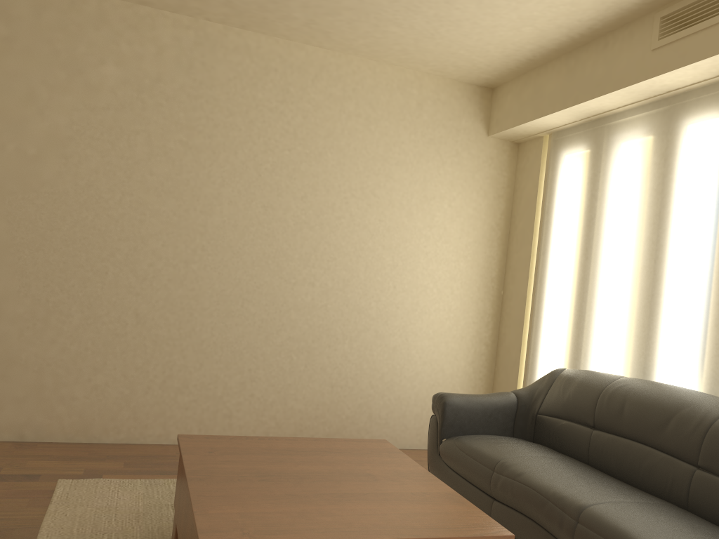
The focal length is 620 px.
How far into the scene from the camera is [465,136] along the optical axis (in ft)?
16.7

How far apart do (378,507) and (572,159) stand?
320 cm

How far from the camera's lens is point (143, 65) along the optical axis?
14.0 feet

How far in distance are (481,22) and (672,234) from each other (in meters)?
1.75

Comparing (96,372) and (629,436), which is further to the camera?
(96,372)

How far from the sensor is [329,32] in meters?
4.38

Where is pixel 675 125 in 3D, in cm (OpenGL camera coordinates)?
(186, 85, -366)

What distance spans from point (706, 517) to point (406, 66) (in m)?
3.63

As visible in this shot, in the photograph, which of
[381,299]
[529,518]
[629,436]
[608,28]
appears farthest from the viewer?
[381,299]

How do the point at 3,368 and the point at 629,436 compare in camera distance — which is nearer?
the point at 629,436

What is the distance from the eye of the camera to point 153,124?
4.30 meters

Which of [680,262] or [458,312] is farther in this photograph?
[458,312]

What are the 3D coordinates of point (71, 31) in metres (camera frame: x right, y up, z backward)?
(-1.90, 1.57, -4.13)

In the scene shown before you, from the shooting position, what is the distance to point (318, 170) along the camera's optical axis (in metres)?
4.69

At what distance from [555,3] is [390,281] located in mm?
2268

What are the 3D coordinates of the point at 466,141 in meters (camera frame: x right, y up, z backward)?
(0.88, 1.05, -5.10)

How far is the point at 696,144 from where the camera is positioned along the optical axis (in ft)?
11.5

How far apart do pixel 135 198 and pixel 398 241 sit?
1976 mm

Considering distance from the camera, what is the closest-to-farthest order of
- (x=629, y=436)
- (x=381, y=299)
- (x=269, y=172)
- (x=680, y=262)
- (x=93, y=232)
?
1. (x=629, y=436)
2. (x=680, y=262)
3. (x=93, y=232)
4. (x=269, y=172)
5. (x=381, y=299)

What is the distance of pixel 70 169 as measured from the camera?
4.13 meters

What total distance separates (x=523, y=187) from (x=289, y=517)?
3.77 meters

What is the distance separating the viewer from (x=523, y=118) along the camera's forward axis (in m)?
4.69

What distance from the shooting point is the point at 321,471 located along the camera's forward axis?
101 inches
